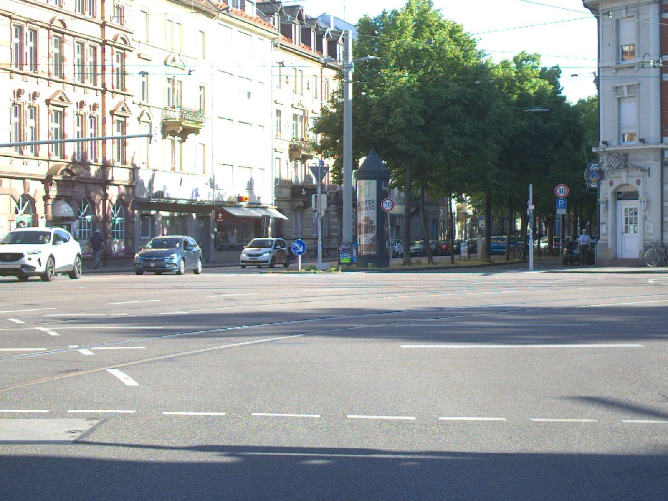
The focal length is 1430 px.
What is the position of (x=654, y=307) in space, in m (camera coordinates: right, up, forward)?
(5.46, -0.96, 24.33)

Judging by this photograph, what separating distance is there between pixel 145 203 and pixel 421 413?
66.3m

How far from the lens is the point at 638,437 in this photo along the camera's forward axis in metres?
10.3

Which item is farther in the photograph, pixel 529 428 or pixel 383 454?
pixel 529 428

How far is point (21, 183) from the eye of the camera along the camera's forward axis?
64022mm

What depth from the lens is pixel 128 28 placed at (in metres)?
74.6

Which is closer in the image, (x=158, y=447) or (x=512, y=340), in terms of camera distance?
(x=158, y=447)

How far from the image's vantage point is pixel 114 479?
27.2 feet

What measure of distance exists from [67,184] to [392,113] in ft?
51.7

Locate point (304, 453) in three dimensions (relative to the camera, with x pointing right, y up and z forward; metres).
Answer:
(-0.19, -1.29, 9.19)

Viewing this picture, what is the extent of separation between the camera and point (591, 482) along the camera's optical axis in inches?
332

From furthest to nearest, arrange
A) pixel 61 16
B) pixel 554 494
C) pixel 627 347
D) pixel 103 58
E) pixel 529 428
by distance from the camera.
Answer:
pixel 103 58 → pixel 61 16 → pixel 627 347 → pixel 529 428 → pixel 554 494

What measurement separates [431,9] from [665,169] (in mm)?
17596

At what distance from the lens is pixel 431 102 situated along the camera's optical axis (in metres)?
66.0

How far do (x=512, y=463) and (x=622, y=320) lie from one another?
12.9 meters

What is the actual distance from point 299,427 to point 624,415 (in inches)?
109

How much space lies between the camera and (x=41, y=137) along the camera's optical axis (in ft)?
219

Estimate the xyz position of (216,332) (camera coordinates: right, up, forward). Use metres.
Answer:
(-1.56, -1.09, 18.98)

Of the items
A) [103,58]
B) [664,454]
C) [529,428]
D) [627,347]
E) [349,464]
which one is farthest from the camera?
[103,58]

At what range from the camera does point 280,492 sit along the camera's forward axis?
25.9 feet

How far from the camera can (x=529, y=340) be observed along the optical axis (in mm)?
17956

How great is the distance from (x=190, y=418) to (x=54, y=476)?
2.48 meters

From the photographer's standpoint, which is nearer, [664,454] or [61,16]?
[664,454]
